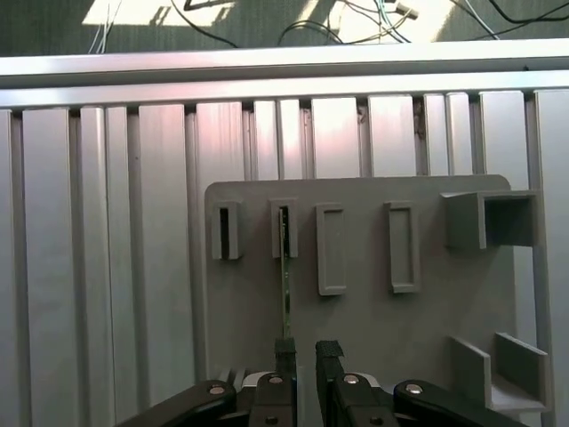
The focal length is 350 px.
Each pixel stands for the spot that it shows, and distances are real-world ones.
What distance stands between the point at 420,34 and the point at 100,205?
116.9cm

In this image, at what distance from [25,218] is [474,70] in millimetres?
330

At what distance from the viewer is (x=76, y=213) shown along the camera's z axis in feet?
0.793

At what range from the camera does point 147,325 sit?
23.8 cm

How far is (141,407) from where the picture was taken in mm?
236

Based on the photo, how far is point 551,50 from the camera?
24.5 centimetres

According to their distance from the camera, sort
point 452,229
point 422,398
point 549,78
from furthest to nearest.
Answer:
point 549,78, point 452,229, point 422,398

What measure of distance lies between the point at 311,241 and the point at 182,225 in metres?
0.088

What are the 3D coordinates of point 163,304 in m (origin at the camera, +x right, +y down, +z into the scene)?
(-0.081, 0.058, 0.238)

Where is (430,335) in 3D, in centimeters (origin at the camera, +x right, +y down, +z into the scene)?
(9.8, 7.8, 23.3)

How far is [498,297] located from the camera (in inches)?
9.24

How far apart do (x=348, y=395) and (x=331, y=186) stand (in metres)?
0.152

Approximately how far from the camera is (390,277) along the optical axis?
22.7 centimetres

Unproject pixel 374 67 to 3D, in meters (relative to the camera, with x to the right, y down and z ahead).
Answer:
(0.064, -0.106, 0.245)

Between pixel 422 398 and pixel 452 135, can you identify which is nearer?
pixel 422 398

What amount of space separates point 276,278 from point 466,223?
121 millimetres

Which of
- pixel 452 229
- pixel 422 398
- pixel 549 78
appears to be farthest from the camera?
pixel 549 78

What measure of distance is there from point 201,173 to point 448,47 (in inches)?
7.61

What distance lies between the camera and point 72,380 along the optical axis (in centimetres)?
23.5

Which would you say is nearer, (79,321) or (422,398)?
(422,398)

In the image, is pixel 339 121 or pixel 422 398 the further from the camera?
pixel 339 121

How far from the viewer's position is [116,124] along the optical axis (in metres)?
0.241

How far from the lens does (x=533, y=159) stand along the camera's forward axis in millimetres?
246
